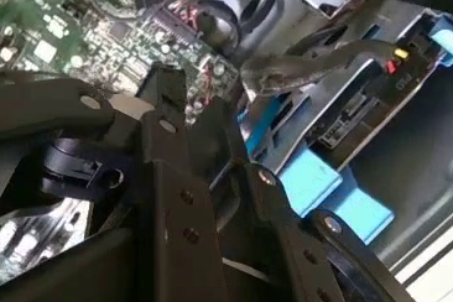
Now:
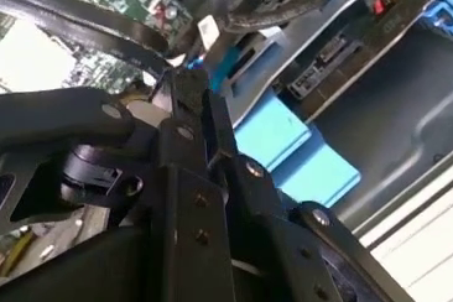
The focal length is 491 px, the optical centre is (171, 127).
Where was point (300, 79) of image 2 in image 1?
[329, 132]
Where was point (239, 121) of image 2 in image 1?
[279, 169]
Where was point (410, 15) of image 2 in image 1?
[419, 73]
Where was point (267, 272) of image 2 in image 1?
on the gripper
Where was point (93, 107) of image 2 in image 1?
on the gripper
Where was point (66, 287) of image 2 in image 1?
on the gripper
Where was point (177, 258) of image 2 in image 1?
on the gripper
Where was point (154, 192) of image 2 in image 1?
on the gripper
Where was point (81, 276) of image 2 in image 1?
on the gripper
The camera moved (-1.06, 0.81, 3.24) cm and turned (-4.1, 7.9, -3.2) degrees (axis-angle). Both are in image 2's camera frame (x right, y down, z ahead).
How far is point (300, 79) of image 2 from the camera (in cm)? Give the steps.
In image 1: (329, 132)
Lens distortion: small
With the camera's turn undone = (329, 132) rotated by (4.1, -7.9, 3.2) degrees = (258, 104)
Parallax in x = 258 - 300 = -42 px
Pixels from centre = 258 - 171 = 87 px
Depth = (focal length * move right - pixels from centre * move ahead) / parallax = (491 * (-1.06) - 87 * 3.24) / (-42) = (-520.46 - 281.88) / (-42) = -802.34 / (-42) = 19.1 cm
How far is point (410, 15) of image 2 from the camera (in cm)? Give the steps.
In image 1: (419, 73)
Lens distortion: small
With the camera's turn undone = (419, 73) rotated by (4.1, -7.9, 3.2) degrees = (344, 53)
Parallax in x = 344 - 410 = -66 px
Pixels from centre = 344 - 171 = 173 px
Depth = (focal length * move right - pixels from centre * move ahead) / parallax = (491 * (-1.06) - 173 * 3.24) / (-66) = (-520.46 - 560.52) / (-66) = -1080.98 / (-66) = 16.4 cm
